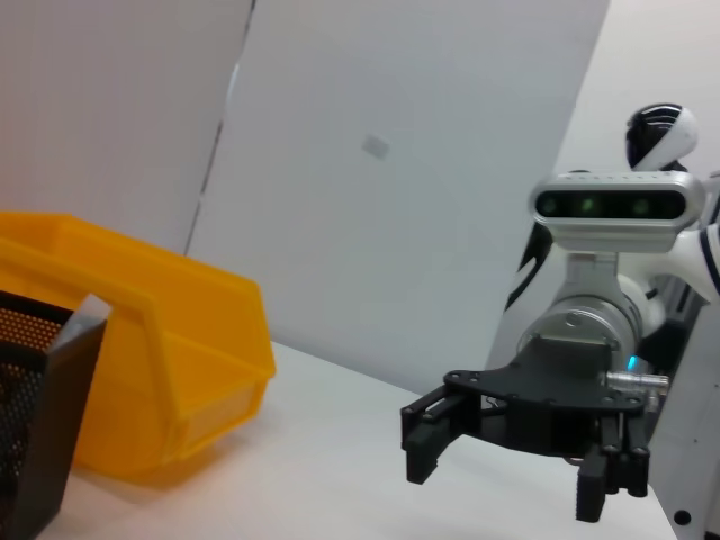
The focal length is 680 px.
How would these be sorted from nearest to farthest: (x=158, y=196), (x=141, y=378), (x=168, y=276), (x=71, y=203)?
1. (x=141, y=378)
2. (x=168, y=276)
3. (x=71, y=203)
4. (x=158, y=196)

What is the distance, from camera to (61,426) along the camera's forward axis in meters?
0.337

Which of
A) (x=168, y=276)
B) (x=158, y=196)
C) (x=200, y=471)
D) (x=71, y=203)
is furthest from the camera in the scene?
(x=158, y=196)

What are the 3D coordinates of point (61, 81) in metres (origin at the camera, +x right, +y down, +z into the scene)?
(-0.240, -0.158, 0.570)

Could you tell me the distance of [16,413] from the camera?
0.296 m

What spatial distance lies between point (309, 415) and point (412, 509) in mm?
154

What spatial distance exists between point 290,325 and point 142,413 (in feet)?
1.485

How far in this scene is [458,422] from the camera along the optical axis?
1.214 feet

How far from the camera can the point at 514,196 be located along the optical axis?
0.795 metres

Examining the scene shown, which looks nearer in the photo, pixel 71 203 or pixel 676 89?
pixel 71 203

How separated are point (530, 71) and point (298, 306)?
38.6 cm

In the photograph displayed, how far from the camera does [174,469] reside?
45.9cm

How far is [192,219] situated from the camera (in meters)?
0.863

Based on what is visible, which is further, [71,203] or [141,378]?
[71,203]

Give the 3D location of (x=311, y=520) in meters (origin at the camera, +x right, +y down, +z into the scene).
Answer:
(-0.027, 0.161, 0.446)

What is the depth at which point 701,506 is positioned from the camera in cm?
181.0

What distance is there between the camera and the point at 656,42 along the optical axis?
2.259 metres

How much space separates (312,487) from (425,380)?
35.8cm

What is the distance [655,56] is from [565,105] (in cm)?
174.2

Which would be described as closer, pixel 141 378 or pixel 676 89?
pixel 141 378

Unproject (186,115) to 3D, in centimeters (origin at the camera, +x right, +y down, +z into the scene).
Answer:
(-18.6, -17.6, 77.1)

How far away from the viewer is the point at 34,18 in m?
0.522

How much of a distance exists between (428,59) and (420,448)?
574 mm
